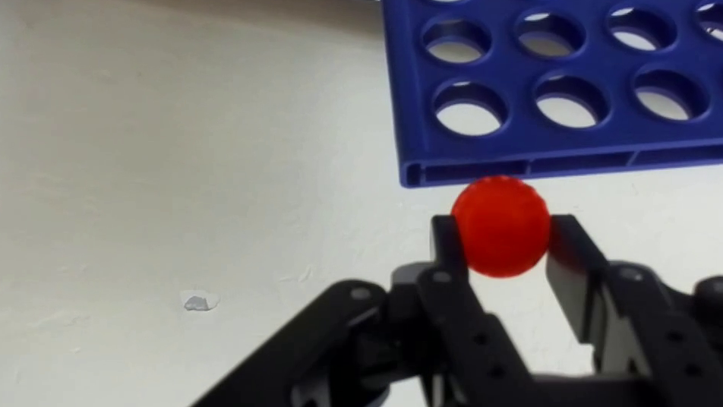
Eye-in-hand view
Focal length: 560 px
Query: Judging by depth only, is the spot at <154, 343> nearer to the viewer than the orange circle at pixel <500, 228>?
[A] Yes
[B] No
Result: [B]
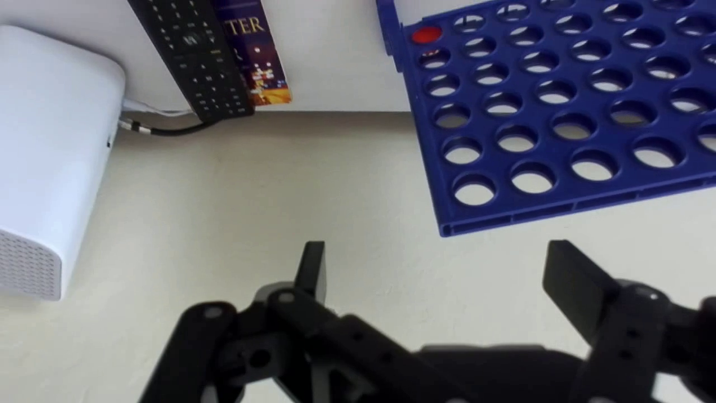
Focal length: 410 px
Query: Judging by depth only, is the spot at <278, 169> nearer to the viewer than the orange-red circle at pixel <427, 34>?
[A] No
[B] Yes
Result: [A]
